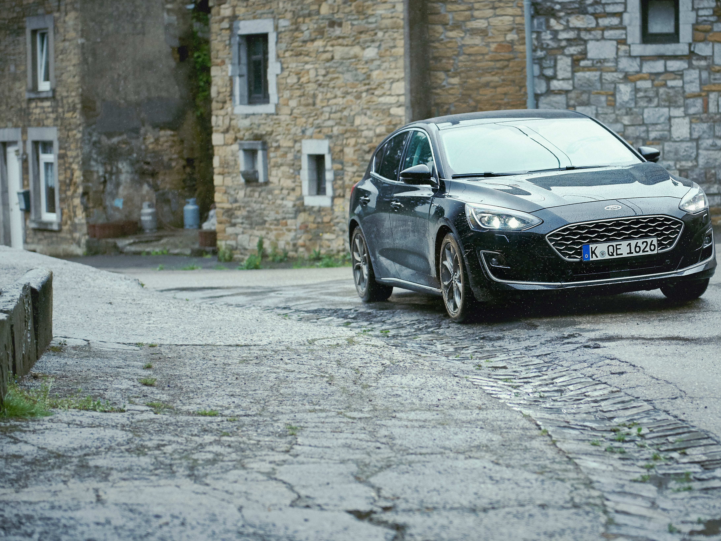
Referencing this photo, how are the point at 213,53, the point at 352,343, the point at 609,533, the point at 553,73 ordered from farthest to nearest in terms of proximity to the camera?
the point at 213,53 > the point at 553,73 > the point at 352,343 > the point at 609,533

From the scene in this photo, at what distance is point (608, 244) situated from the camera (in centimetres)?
733

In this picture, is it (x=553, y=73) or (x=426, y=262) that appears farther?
(x=553, y=73)

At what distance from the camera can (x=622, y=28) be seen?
51.8ft

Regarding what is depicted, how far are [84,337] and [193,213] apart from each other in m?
17.3

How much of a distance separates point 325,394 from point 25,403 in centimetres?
157

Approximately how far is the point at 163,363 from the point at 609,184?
3.56 metres

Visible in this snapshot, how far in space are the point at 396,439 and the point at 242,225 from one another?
16.3 meters

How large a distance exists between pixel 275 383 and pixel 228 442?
1442 mm

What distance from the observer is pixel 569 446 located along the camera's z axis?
14.3 feet

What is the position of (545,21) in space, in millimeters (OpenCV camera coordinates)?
(2888, -3882, 15914)

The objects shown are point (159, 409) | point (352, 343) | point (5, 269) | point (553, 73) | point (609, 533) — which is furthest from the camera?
point (553, 73)

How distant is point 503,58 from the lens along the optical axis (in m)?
17.6

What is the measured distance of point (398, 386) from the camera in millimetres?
5739

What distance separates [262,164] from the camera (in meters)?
19.8

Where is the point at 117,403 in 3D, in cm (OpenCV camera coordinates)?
(-123, 68, 521)

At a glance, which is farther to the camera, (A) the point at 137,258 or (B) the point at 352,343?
(A) the point at 137,258

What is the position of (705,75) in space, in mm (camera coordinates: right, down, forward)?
(5350, -3014, 15747)

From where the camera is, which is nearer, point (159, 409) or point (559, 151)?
point (159, 409)

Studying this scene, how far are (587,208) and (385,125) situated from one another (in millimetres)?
10767

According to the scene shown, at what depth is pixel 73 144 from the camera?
23663 mm

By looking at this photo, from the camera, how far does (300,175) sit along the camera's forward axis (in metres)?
19.2

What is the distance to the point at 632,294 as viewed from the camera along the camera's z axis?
8.78 metres
